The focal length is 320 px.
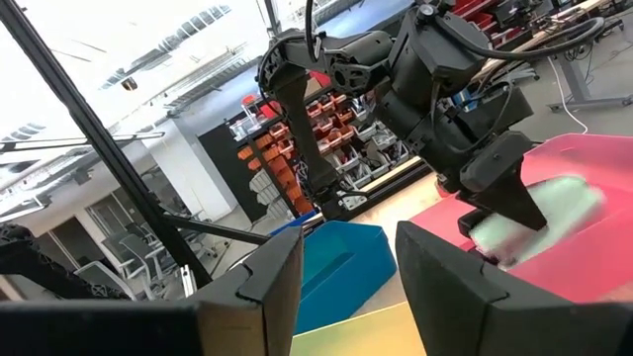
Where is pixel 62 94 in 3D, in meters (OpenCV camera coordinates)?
(-0.526, -0.177, 0.655)

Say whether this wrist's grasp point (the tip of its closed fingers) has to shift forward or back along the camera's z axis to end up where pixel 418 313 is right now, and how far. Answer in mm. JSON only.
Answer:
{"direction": "back", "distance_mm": 22}

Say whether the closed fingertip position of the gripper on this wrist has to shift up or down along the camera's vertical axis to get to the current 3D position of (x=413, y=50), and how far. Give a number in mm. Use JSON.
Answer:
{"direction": "up", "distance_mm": 130}

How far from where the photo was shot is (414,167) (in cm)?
78.8

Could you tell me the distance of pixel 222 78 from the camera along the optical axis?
458.8cm

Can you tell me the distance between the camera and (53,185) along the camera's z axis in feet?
13.611

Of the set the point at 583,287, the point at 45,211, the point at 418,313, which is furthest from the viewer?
the point at 45,211

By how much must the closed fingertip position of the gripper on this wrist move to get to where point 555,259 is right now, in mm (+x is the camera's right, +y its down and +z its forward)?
(182, 46, 149)

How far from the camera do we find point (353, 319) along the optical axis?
30.3 cm

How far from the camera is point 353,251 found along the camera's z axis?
58.7cm

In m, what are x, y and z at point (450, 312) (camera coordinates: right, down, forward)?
(0.029, 0.029, 0.071)

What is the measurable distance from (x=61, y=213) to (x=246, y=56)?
3.237 m

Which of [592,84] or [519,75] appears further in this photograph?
[519,75]

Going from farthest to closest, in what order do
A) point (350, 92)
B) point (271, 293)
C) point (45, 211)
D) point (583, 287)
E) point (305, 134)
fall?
point (45, 211), point (305, 134), point (350, 92), point (583, 287), point (271, 293)

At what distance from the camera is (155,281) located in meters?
3.531

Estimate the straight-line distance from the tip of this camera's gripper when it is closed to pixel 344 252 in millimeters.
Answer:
515

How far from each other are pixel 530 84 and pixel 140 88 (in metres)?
4.963

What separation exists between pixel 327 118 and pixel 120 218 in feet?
11.103

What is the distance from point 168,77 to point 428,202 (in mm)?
4338

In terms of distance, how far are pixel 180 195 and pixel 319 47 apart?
186.16 inches

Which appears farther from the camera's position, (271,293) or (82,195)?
(82,195)

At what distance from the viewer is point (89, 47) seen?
3.215 m

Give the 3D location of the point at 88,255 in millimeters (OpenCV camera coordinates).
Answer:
(-3034, 996, 4202)

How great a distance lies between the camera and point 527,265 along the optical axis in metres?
0.258

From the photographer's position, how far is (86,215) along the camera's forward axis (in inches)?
164.94

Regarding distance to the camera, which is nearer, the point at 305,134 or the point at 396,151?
the point at 305,134

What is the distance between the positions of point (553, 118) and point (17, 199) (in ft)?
20.248
